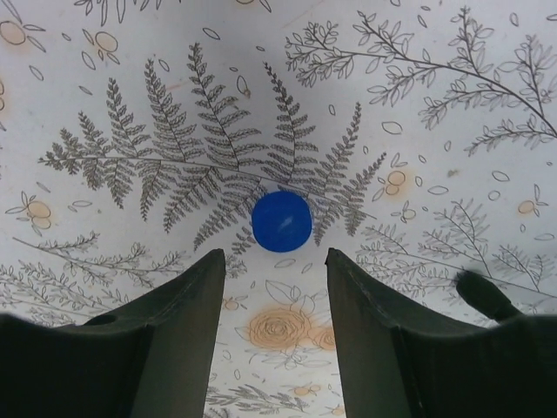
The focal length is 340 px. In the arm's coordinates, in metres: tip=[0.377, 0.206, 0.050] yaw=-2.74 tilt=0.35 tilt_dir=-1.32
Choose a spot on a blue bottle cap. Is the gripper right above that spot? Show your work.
Blue bottle cap: at (281, 215)
Going straight down, the gripper lands at: (273, 229)
Gap right in the picture ≈ 0.004 m
Gap up in the picture ≈ 0.007 m
Picture right, in the arm's axes = (cos(yaw), sin(yaw)) = (cos(-2.74), sin(-2.74)) = (-0.920, -0.391)
Picture up, in the arm's axes = (-sin(yaw), cos(yaw)) = (0.391, -0.920)
Move = gap right × picture right + gap up × picture up = 0.004 × (-0.920, -0.391) + 0.007 × (0.391, -0.920) = (-0.001, -0.008) m
New position = tip + move = (0.377, 0.206) + (-0.001, -0.008) = (0.376, 0.198) m
Distance to move = √((-0.001)² + (-0.008)²) = 0.008 m
Lined up (within 0.02 m)? 0.008 < 0.02, so yes
